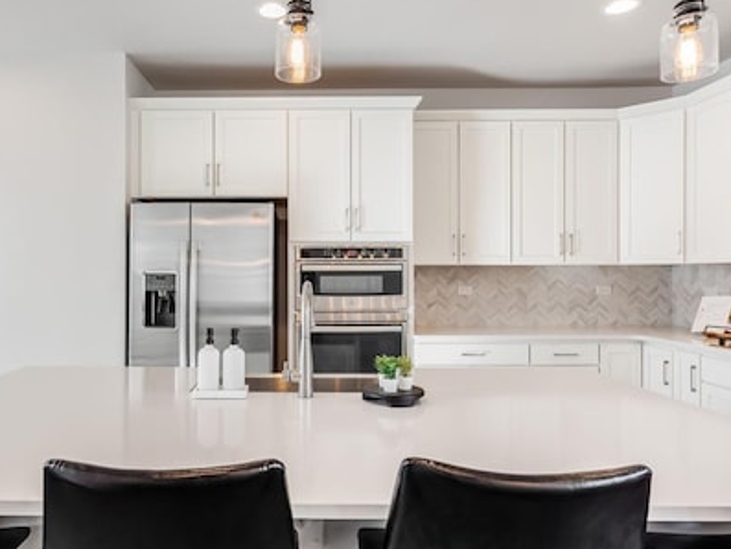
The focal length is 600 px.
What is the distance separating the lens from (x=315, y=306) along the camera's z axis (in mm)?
3626

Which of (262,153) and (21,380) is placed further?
(262,153)

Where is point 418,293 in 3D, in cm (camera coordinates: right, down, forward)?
(37, 14, 437)

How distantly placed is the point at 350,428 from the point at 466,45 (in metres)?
2.76

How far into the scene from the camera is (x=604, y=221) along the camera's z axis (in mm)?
4131

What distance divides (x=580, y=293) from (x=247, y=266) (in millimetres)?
2440

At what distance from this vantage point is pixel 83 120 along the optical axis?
3455 mm

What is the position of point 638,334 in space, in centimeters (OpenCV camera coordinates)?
(167, 38, 391)

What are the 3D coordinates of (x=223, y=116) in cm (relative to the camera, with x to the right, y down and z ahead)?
(-89, -97, 365)

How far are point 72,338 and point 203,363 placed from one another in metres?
1.97

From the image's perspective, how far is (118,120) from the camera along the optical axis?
11.4ft

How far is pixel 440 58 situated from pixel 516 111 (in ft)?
2.13

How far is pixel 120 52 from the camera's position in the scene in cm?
345

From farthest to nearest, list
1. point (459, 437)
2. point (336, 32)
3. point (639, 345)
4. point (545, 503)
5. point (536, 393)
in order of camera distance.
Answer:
point (639, 345) → point (336, 32) → point (536, 393) → point (459, 437) → point (545, 503)

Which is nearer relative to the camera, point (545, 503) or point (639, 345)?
point (545, 503)

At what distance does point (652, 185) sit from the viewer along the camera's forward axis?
156 inches

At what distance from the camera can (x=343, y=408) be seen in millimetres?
1767

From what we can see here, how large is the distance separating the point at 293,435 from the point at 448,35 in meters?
2.70

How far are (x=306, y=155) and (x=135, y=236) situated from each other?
1155mm

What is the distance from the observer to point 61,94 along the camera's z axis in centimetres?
344

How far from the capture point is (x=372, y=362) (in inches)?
145

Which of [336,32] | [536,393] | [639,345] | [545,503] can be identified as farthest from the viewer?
[639,345]

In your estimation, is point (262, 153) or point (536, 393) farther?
point (262, 153)
